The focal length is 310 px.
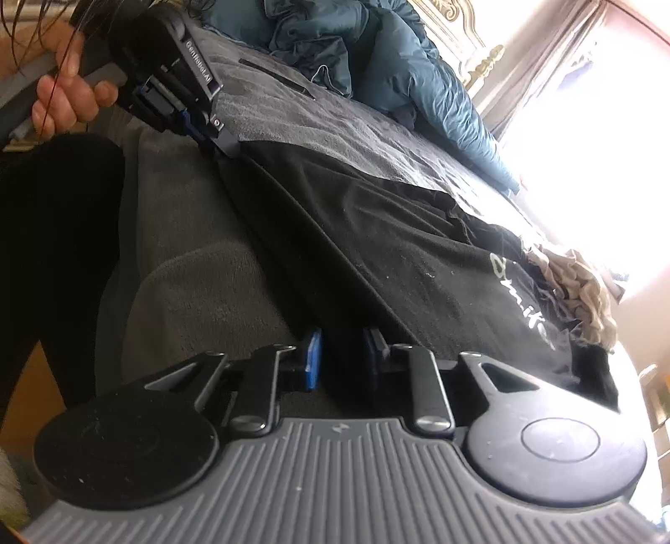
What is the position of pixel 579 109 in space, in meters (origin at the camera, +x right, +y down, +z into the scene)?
(1.997, -1.242, 1.784)

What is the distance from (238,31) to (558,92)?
2.361 metres

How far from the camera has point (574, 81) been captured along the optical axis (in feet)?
5.368

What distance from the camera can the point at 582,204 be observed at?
6.878 feet

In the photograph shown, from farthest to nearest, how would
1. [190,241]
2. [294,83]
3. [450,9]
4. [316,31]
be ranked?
1. [450,9]
2. [316,31]
3. [294,83]
4. [190,241]

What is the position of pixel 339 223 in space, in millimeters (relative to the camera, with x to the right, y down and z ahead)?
(1, -26, 229)

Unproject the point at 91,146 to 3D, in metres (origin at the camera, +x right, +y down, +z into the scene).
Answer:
(-0.215, -0.098, 0.195)

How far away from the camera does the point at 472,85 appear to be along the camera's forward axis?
65.68 inches

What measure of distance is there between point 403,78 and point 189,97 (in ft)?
2.522

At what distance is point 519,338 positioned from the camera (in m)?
0.277

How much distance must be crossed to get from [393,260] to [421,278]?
0.029 metres

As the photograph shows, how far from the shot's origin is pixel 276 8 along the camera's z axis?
2.050 feet

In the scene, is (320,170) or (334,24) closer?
(320,170)

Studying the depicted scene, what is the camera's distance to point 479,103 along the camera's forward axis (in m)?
1.915

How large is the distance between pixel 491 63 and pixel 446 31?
574mm

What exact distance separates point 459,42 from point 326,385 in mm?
1882

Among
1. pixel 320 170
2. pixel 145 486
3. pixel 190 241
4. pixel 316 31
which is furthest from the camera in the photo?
pixel 316 31

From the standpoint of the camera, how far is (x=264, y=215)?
0.200 metres

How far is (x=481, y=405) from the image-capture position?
63 mm

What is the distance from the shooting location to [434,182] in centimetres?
60.6

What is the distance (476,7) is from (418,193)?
166.1 centimetres

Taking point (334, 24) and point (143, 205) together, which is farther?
point (334, 24)

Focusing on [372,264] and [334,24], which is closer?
[372,264]
